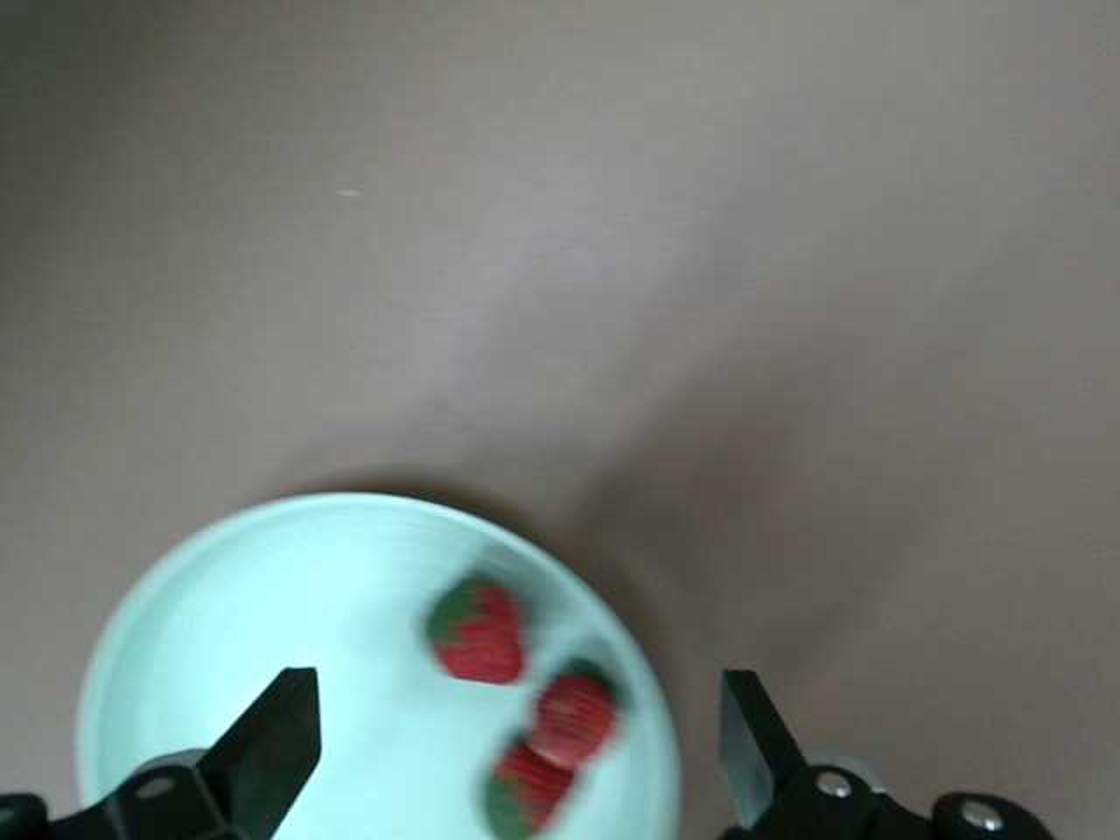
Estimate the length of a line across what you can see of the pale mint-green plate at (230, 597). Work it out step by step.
True span ≈ 18.6 cm
Edges: (90, 666), (648, 666)
Span in the image = 648 - 90 = 558 px
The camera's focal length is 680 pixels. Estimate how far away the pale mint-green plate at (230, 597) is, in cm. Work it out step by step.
Distance from the camera = focal length × true span / span in the image = 680 × 18.6 / 558 = 22.7 cm
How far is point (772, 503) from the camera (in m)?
0.233
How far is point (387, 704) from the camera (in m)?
0.243
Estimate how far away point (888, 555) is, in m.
0.232
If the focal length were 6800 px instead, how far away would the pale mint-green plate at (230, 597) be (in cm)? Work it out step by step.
Distance from the camera = focal length × true span / span in the image = 6800 × 18.6 / 558 = 226.7 cm
